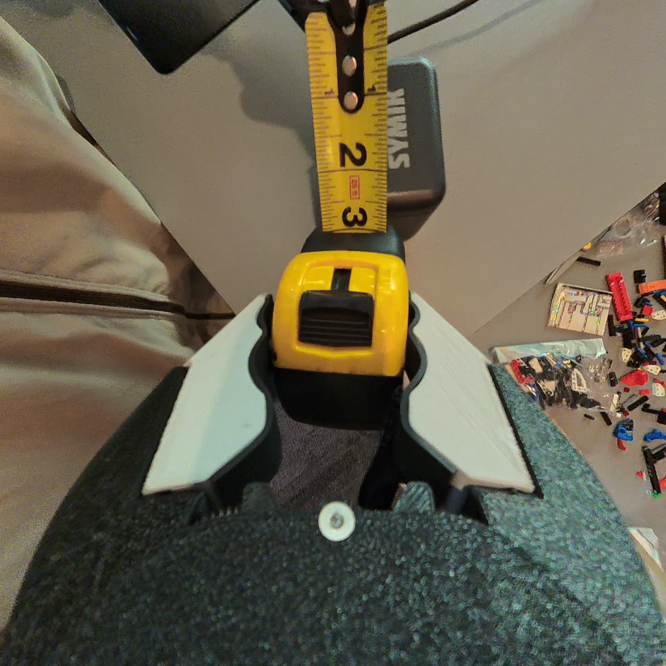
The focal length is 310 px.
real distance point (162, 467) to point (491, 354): 59 centimetres
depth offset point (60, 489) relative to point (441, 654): 10 centimetres
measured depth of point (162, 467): 7 centimetres
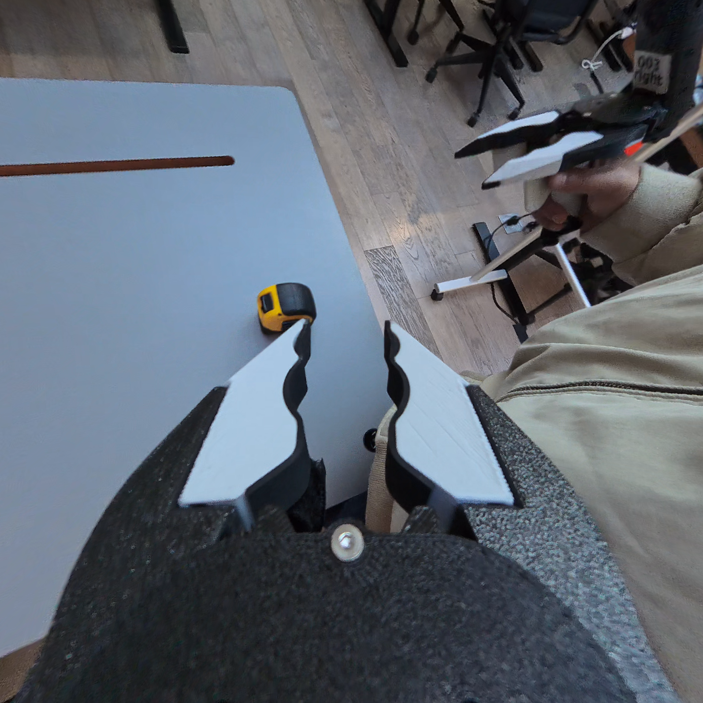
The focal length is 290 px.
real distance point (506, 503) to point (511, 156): 39 centimetres
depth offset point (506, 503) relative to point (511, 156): -26 centimetres
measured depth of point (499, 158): 33 centimetres
